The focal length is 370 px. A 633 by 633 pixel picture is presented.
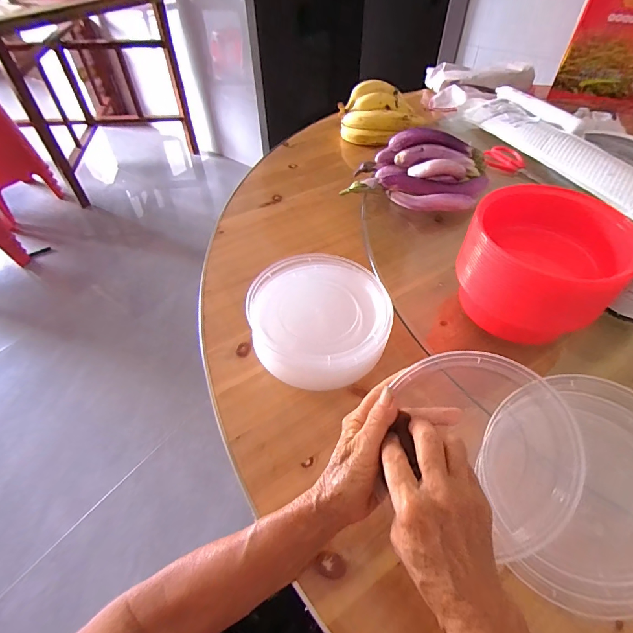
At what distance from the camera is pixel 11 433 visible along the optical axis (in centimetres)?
122.6

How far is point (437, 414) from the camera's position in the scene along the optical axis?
1.104 feet

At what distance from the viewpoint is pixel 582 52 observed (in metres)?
0.944

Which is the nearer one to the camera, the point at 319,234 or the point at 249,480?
the point at 249,480

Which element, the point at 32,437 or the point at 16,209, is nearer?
the point at 32,437

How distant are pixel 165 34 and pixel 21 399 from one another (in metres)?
2.167

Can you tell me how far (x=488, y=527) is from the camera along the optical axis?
0.264 m

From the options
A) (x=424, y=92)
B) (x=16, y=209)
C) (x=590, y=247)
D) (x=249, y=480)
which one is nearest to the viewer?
(x=249, y=480)

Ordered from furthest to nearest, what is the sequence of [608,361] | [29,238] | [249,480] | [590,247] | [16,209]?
1. [16,209]
2. [29,238]
3. [608,361]
4. [590,247]
5. [249,480]

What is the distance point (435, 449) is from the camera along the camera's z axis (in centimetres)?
27.7

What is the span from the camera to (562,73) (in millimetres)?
999

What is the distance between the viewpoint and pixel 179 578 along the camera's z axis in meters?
0.309

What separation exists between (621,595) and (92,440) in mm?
1328

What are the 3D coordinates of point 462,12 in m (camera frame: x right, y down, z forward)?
(0.486, -1.011, 1.243)

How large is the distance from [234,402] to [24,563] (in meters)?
1.012

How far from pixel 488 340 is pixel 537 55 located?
1.260 meters

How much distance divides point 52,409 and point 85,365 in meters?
0.196

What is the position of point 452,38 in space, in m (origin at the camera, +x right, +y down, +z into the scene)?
(0.474, -0.966, 1.297)

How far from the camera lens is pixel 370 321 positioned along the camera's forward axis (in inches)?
18.14

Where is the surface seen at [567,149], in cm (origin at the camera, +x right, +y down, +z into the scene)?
(48.0, -31.9, 70.9)

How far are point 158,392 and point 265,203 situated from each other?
0.912 m

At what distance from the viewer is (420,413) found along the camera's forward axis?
33.9 centimetres

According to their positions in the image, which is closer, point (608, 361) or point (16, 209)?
point (608, 361)
